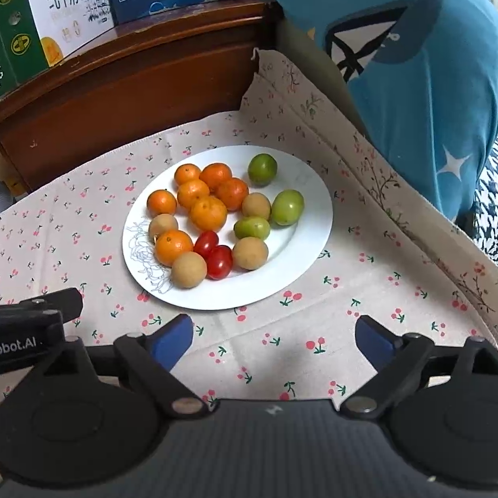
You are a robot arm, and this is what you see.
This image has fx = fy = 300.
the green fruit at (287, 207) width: 0.03 m
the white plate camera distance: 0.25 m
